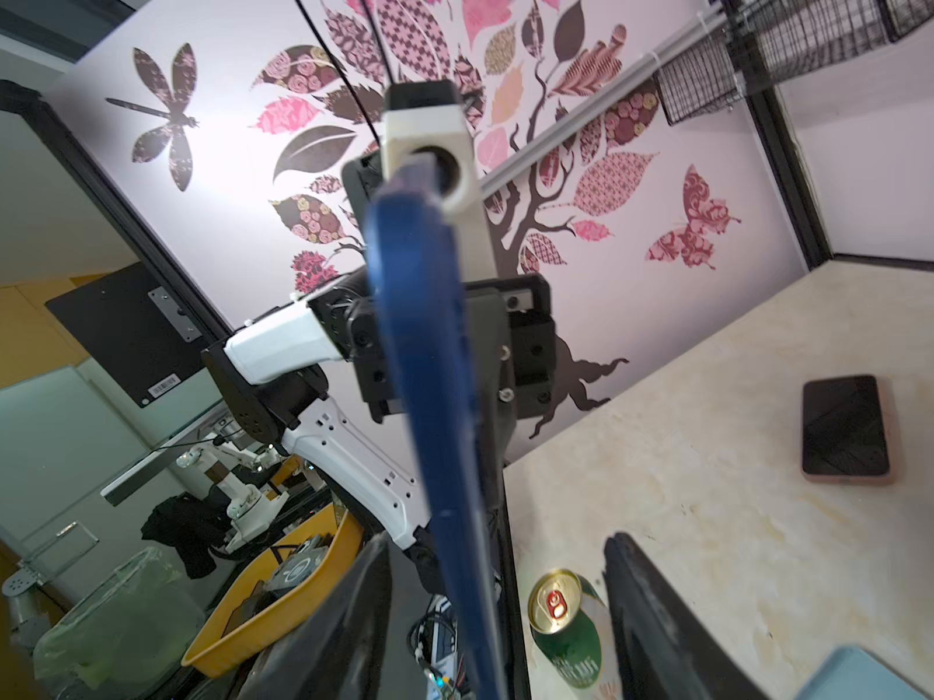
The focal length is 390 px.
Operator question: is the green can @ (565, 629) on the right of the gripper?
yep

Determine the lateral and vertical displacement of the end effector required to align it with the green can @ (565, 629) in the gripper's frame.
2.1 inches right, 10.0 inches down

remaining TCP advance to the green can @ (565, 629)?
4.9 inches

